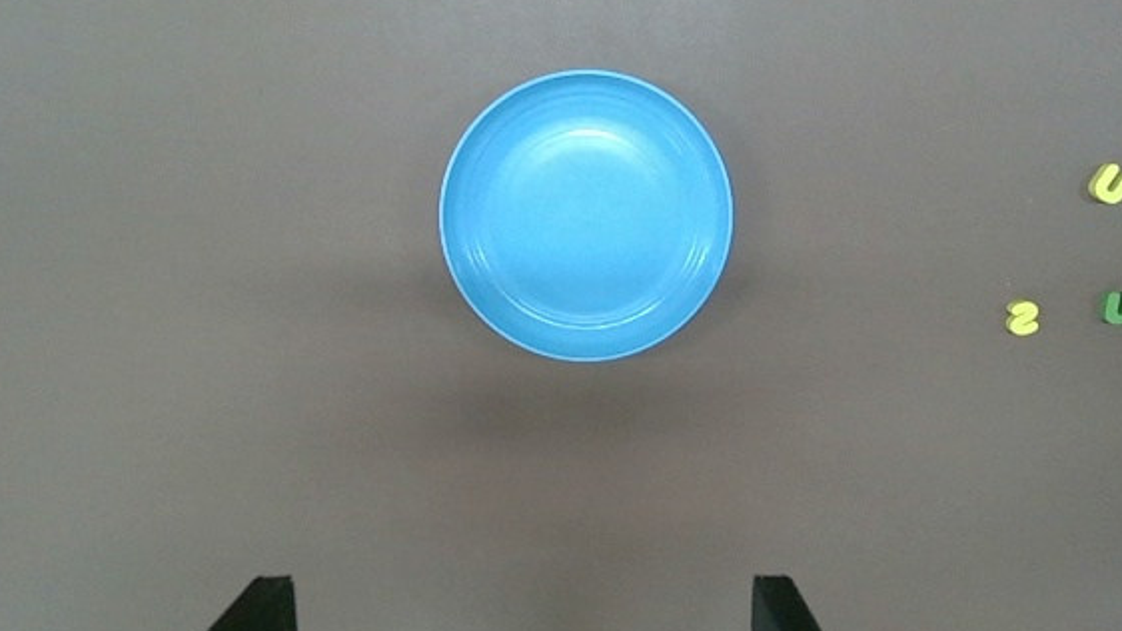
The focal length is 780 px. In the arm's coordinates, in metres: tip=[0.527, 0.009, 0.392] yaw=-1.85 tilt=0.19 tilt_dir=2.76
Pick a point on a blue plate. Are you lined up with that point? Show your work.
Blue plate: pixel (587, 212)
Going straight down, the gripper lands at: (569, 239)
Offset right in the picture ≈ 0.012 m
Offset up in the picture ≈ 0.018 m
Picture right, in the arm's axes = (cos(yaw), sin(yaw)) = (cos(-1.85), sin(-1.85)) = (-0.276, -0.961)
Picture up, in the arm's axes = (-sin(yaw), cos(yaw)) = (0.961, -0.276)
Move = offset right * picture right + offset up * picture up = 0.012 * (-0.276, -0.961) + 0.018 * (0.961, -0.276) = (0.014, -0.017) m
Goal = tip + move = (0.527, 0.009) + (0.014, -0.017) = (0.541, -0.008) m
Length of the move = sqrt(0.014^2 + (-0.017)^2) = 0.022 m
Lined up (within 0.02 m)? 0.022 >= 0.02, so no
